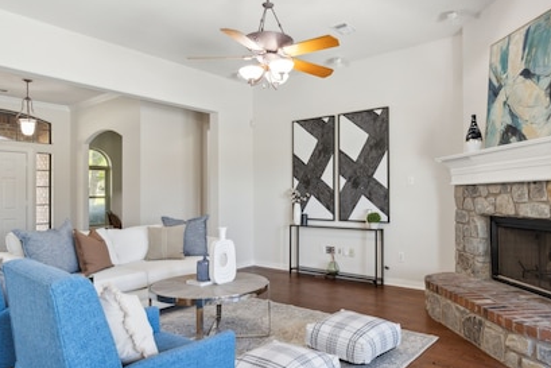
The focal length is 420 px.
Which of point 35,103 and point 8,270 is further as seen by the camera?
point 35,103

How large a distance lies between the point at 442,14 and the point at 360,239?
2820 mm

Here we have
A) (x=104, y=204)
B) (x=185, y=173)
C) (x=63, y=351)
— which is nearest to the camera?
(x=63, y=351)

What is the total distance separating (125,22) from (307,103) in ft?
8.82

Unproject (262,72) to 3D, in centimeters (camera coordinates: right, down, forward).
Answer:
(-10, -90, 337)

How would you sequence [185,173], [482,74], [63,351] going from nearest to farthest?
[63,351] < [482,74] < [185,173]

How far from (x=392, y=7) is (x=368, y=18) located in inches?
12.1

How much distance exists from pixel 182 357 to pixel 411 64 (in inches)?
177

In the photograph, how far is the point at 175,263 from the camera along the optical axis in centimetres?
442

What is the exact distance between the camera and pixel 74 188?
804 centimetres

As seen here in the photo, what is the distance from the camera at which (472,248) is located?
400cm

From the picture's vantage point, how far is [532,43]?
10.8 ft

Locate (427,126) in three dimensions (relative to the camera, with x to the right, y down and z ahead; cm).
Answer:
(182, -69, 493)

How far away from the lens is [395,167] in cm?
518

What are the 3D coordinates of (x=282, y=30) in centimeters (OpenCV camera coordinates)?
(8, -158, 432)

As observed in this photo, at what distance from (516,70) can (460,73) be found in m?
1.20

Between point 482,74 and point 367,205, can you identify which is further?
point 367,205

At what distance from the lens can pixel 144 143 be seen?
6531 mm

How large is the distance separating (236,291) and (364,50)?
346 centimetres

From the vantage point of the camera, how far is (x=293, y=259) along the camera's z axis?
20.2ft

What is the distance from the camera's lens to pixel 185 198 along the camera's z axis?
23.2ft

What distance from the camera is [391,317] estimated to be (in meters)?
3.89

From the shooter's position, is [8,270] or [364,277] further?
[364,277]
